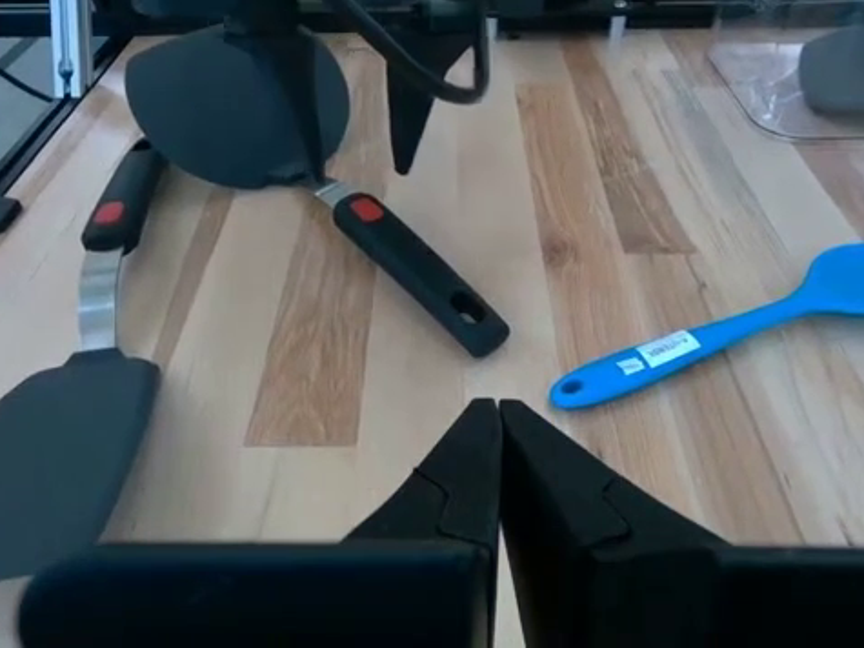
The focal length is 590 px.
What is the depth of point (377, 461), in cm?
23.3
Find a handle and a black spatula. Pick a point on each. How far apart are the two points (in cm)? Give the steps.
Handle: at (111, 232), depth ≈ 28.8 cm
Black spatula: at (8, 503), depth ≈ 18.9 cm
Difference across the image ≈ 10.5 cm
Depth difference = 28.8 − 18.9 = 9.9 cm
Straight-line distance = √(difference across the image² + depth difference²) = √(10.5² + 9.9²) = 14.4 cm
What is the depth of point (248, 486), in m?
0.227
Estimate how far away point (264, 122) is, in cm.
35.8
